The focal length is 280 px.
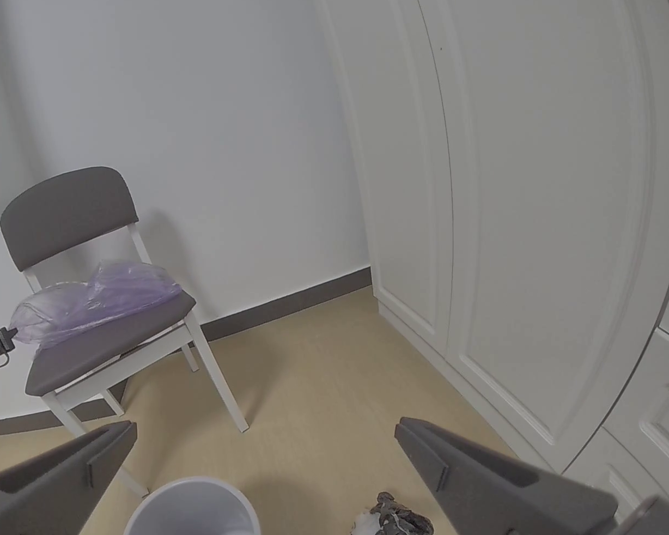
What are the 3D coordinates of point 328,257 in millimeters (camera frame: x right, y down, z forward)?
(-23, -40, 1194)

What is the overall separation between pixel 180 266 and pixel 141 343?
0.579 metres

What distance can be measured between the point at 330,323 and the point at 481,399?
0.621 metres

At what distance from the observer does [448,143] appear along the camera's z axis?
0.514 m

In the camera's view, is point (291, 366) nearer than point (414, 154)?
No

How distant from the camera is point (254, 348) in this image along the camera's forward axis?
1.024 m

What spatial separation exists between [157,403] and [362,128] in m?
1.109

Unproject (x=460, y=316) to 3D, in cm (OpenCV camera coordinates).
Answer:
(29.7, 10.8, 64.6)

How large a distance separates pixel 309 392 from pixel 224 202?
27.90 inches

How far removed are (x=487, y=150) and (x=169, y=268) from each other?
1016 millimetres

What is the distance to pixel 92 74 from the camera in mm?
599

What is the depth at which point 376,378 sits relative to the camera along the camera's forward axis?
0.830 meters

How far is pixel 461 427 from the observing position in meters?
0.638

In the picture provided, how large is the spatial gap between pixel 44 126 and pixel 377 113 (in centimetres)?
107.0

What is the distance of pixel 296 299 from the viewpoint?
3.911 ft

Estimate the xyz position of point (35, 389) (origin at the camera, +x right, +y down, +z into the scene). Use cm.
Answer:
(-51.6, 21.7, 28.7)

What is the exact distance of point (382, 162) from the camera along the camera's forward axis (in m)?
0.742

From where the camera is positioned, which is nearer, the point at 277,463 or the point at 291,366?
the point at 277,463

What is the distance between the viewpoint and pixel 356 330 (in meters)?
1.050

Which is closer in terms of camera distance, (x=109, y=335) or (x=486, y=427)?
(x=109, y=335)

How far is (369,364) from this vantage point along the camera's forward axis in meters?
0.890
